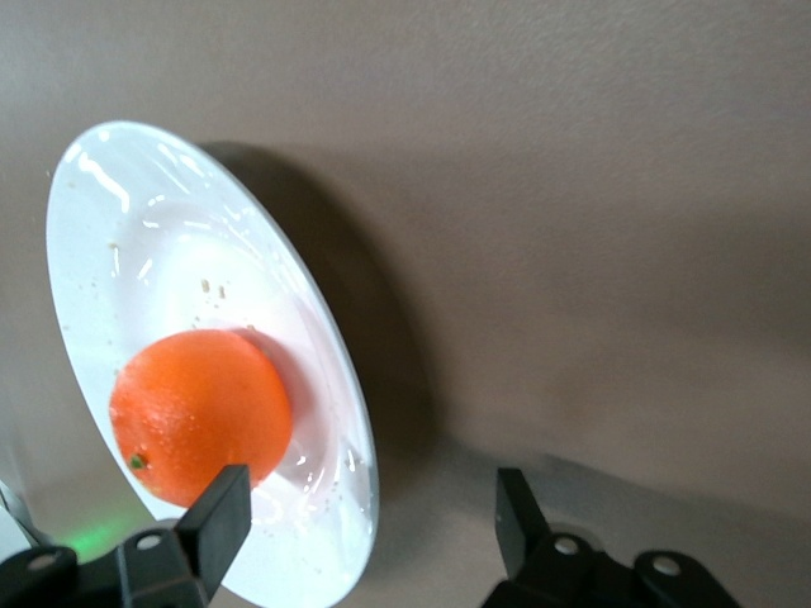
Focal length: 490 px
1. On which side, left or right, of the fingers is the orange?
left
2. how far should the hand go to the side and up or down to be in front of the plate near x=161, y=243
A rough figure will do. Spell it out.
ten centimetres to the left, then eight centimetres up
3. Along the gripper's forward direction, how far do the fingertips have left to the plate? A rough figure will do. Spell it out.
seven centimetres
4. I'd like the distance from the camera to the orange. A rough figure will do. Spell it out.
seventeen centimetres
